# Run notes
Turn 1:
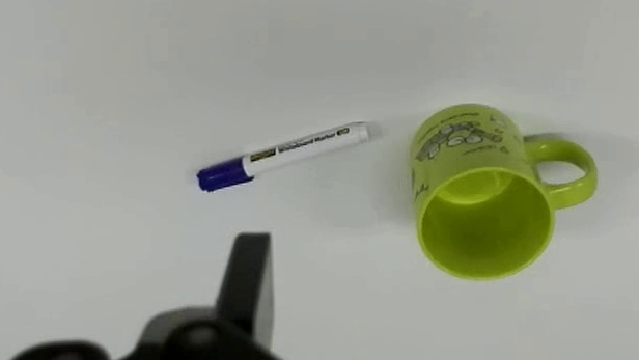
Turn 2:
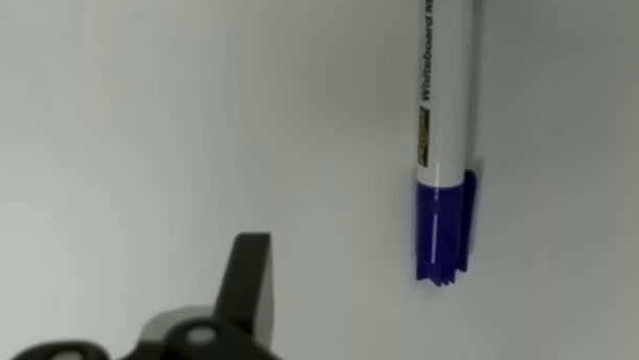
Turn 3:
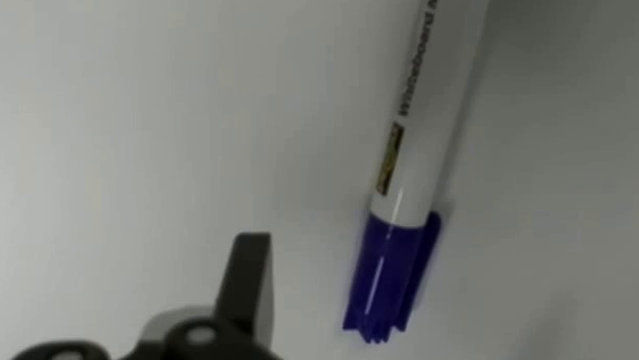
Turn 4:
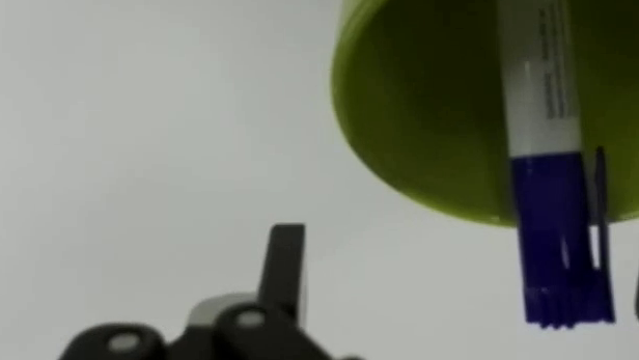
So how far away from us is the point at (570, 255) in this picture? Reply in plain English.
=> The point at (570, 255) sits about 0.161 m away.
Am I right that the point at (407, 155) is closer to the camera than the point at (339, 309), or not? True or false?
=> true
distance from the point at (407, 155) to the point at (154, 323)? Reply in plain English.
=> Roughly 0.344 m in a straight line.
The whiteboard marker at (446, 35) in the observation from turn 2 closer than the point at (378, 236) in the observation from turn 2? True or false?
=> true
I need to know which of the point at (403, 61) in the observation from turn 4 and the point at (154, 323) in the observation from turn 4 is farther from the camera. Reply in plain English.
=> The point at (154, 323) in the observation from turn 4 sits farther back.
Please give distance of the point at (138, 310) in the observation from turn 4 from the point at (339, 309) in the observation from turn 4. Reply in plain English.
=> My estimate is 0.128 m.
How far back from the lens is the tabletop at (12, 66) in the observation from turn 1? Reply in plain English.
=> Somewhere near 0.543 m.
